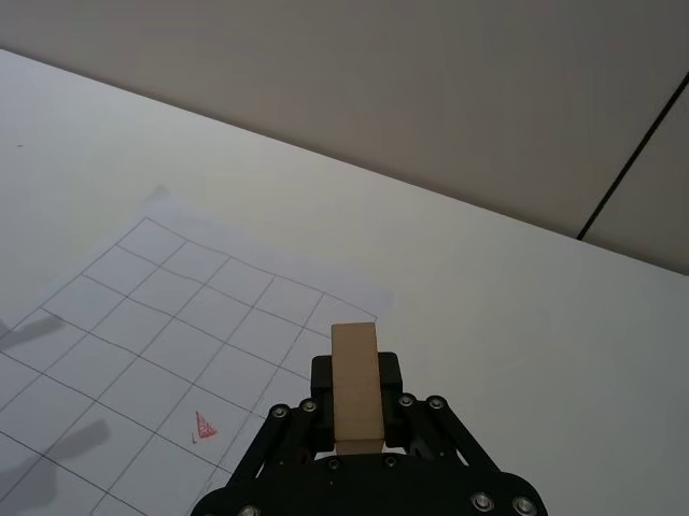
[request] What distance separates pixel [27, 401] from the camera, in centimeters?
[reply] 23.8 centimetres.
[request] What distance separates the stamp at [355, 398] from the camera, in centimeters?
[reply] 16.2 centimetres.
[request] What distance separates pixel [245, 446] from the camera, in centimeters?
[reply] 23.8 centimetres.
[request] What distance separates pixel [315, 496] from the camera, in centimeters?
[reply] 10.7 centimetres.
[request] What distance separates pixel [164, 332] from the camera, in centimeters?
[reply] 28.0 centimetres.
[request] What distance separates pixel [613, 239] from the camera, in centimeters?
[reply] 39.0 centimetres.
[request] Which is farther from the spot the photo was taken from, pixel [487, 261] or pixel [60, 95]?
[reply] Pixel [60, 95].
